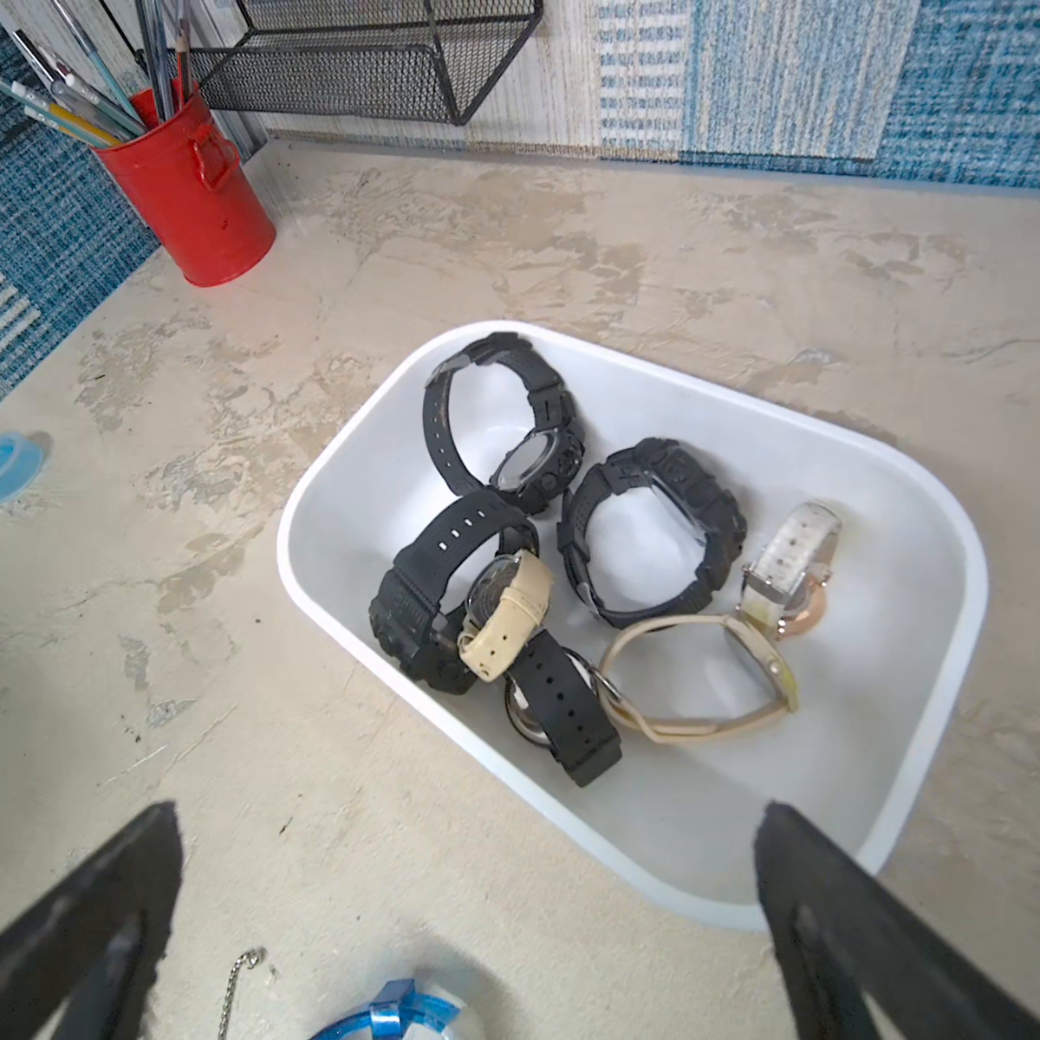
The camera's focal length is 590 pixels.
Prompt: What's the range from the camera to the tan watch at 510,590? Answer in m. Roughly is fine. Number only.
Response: 0.23

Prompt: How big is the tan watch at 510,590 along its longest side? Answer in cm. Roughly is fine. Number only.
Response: 5

